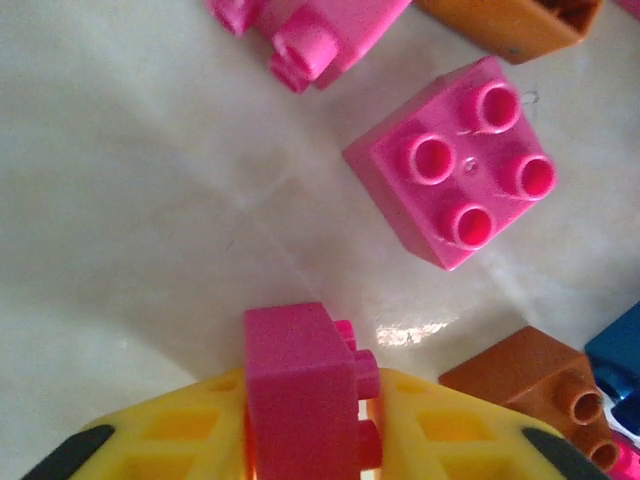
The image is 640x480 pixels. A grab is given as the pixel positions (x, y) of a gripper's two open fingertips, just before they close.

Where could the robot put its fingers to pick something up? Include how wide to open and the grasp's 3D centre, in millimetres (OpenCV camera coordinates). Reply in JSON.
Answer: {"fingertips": [[372, 62], [486, 258]], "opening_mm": 54, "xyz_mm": [28, -18, 91]}

